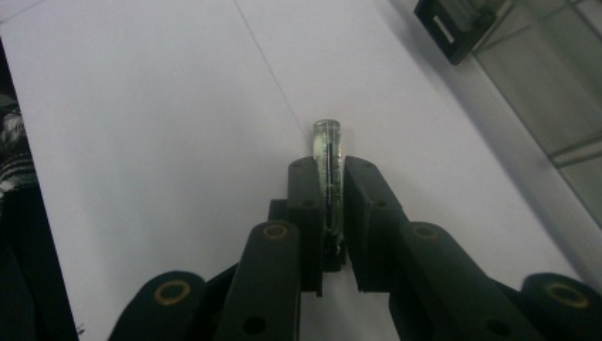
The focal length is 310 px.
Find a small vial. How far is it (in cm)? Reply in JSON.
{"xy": [327, 127], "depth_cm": 9.8}
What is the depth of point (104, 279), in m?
0.117
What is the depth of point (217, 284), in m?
0.064
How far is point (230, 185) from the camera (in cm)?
11.8
